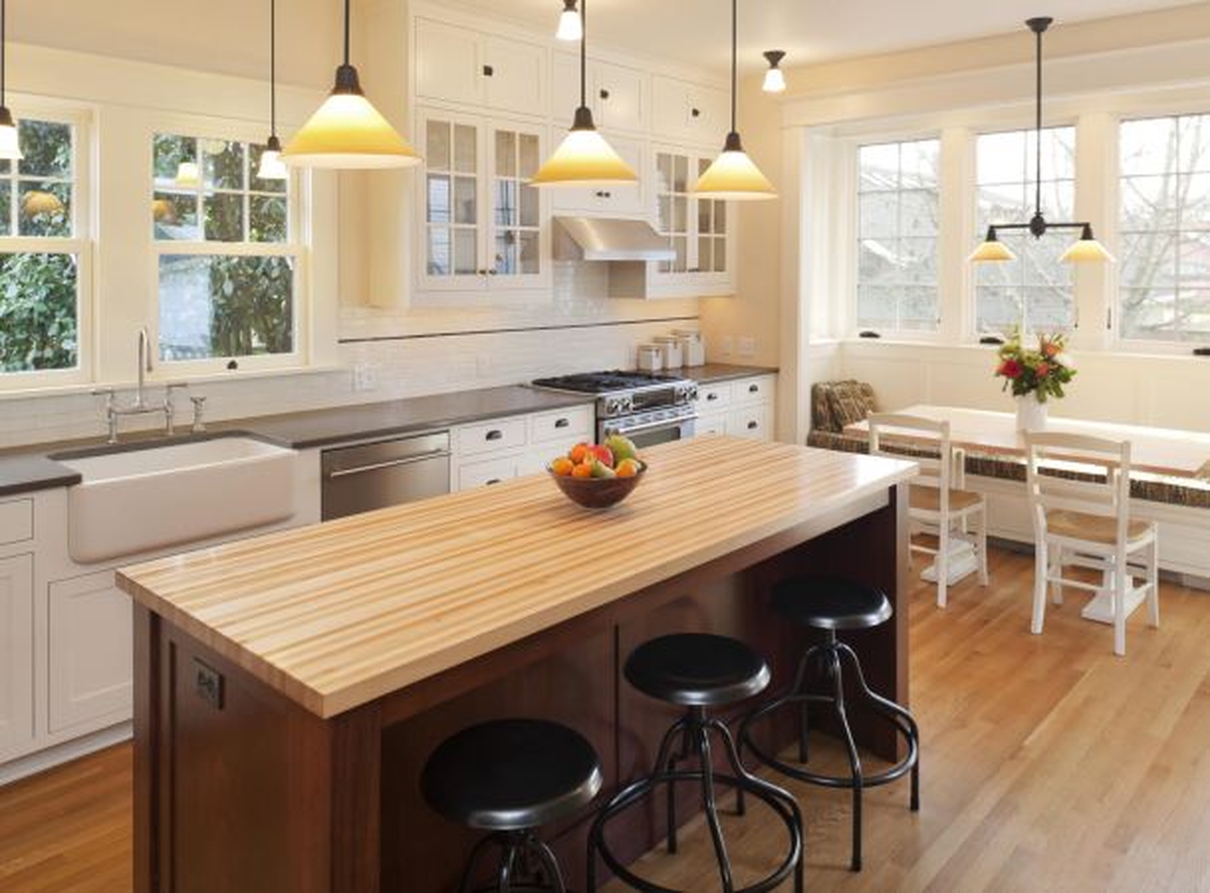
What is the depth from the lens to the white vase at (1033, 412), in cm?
514.8
